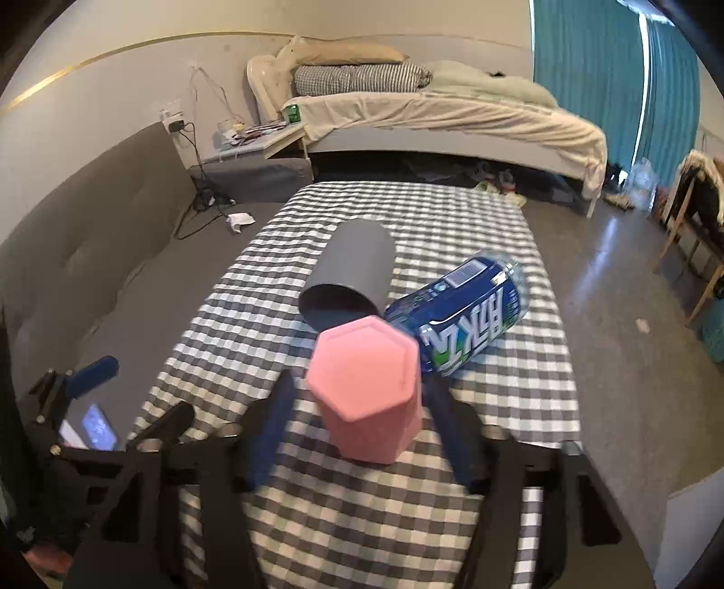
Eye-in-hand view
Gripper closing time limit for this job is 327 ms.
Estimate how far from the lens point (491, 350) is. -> Depth: 222 mm.
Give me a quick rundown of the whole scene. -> A gripper is reaching over a table with a checkered cloth, with a pink object between its fingers and a grey cylinder and a blue can lying nearby. There's a grey padded bench on the left and a bed behind the table. Curtains hang at the back right and a chair with clothes on it stands at the right edge.
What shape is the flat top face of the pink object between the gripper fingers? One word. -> Hexagon
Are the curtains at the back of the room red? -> No, the curtains are teal.
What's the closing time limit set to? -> 327 ms
